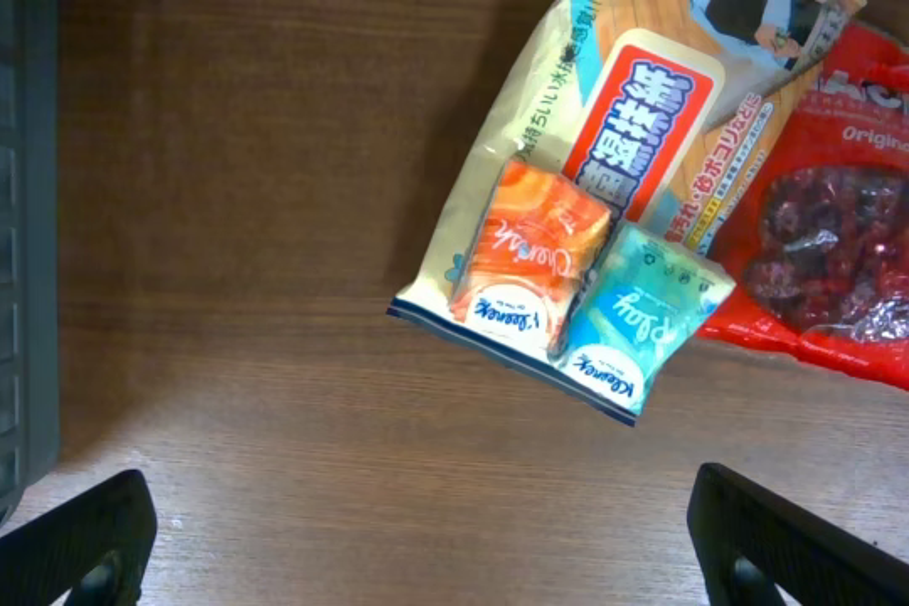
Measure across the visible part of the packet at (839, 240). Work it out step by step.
Real size ~ 15.6 cm
Edges: (806, 360), (894, 42)
Size in pixels = sqrt((894 - 806)**2 + (360 - 42)**2) = 330 px
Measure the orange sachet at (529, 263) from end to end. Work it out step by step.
Real size ~ 7.4 cm
Edges: (500, 335), (564, 179)
Size in pixels = sqrt((564 - 500)**2 + (335 - 179)**2) = 169 px
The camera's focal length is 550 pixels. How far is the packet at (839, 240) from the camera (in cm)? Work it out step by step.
Depth = focal length * real size / size in pixels = 550 * 15.6 / 330 = 26.0 cm
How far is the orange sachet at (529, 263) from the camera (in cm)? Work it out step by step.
Depth = focal length * real size / size in pixels = 550 * 7.4 / 169 = 24.1 cm
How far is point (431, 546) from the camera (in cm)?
31.2
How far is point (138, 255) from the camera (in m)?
0.304
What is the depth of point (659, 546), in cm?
30.2
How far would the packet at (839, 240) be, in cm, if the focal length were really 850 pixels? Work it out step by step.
Depth = focal length * real size / size in pixels = 850 * 15.6 / 330 = 40.2 cm
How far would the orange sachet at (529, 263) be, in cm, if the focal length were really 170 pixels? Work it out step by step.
Depth = focal length * real size / size in pixels = 170 * 7.4 / 169 = 7.4 cm
